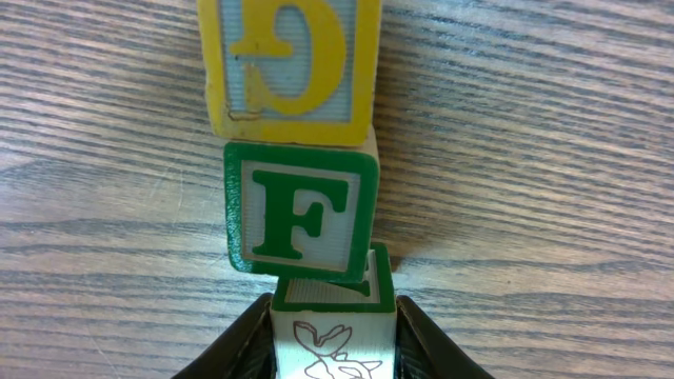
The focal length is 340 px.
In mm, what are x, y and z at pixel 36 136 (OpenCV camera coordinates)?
(-87, -15, 99)

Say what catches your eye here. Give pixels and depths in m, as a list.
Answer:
- green-and-white block (335, 336): 0.080 m
- yellow block (290, 67): 0.058 m

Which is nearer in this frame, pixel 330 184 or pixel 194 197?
pixel 330 184

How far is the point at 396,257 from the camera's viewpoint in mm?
106

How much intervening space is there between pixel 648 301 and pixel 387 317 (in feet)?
0.30

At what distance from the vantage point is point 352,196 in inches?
2.59

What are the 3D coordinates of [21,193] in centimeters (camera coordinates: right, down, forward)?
(-9.9, 0.2, 10.7)

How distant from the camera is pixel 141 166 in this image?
100mm

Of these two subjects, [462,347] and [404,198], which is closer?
[404,198]

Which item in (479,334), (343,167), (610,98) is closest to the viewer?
(343,167)

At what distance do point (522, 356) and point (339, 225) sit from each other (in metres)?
0.10

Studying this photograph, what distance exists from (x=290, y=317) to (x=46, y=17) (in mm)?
96

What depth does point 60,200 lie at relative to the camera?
107 millimetres

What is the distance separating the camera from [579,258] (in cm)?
10.2

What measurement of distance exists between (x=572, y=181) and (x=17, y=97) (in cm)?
15.6

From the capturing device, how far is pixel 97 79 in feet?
0.30

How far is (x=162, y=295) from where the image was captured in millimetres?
119

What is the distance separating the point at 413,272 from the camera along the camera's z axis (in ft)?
0.35
